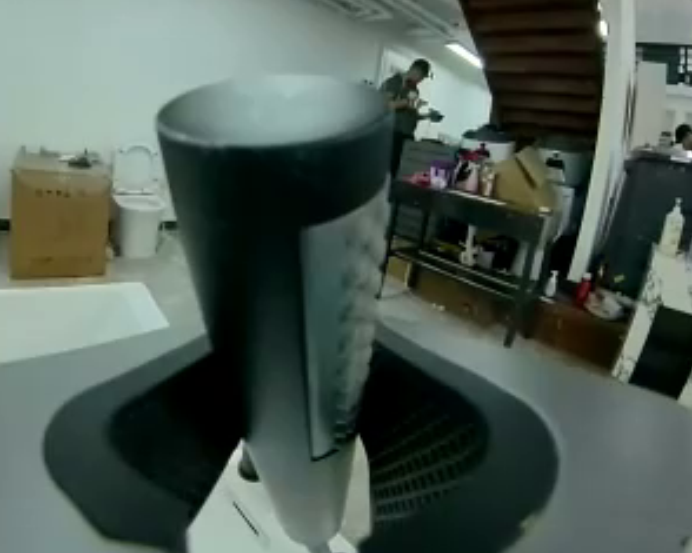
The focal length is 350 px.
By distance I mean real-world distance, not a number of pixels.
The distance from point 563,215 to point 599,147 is 2.3 feet.
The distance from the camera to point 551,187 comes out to 8.0 feet.
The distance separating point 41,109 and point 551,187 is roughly 12.6 feet.
